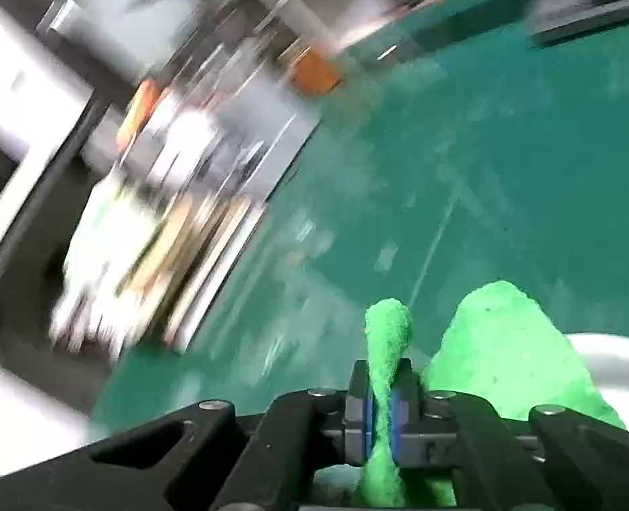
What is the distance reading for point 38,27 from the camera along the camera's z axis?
867mm

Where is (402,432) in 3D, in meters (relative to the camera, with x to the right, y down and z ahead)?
(0.017, 0.036, 0.096)

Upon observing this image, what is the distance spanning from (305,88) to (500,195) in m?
0.36

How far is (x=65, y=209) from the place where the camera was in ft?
3.31

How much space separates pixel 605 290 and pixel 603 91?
0.13 m

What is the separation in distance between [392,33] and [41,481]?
1.841ft

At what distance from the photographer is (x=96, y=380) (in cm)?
97.2

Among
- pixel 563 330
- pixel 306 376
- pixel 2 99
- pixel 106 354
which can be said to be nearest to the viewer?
pixel 563 330

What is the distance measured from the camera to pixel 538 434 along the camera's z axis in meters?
0.08

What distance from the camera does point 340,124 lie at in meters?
0.47

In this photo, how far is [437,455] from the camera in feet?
0.30

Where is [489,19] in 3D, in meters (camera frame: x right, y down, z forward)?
(0.145, -0.206, 0.378)

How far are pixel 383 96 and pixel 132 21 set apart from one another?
0.99m

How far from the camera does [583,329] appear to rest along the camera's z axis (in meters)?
0.17

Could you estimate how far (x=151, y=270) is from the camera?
43.5 cm

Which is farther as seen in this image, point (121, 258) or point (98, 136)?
point (98, 136)

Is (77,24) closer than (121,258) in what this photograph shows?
No
